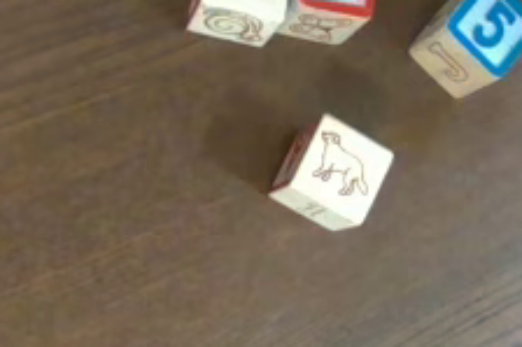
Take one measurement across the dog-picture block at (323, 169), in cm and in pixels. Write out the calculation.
True span ≈ 3.4 cm
Edge pixels: (290, 151), (374, 198)
Span in the image = √((374 − 290)² + (198 − 151)²) = 96 px
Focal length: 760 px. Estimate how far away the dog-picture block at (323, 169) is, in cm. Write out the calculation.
Distance = focal length × true span / span in the image = 760 × 3.4 / 96 = 26.9 cm
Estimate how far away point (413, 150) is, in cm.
30.9
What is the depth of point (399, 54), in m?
0.308
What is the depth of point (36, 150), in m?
0.275
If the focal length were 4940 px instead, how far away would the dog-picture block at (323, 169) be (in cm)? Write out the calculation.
Distance = focal length × true span / span in the image = 4940 × 3.4 / 96 = 175.0 cm
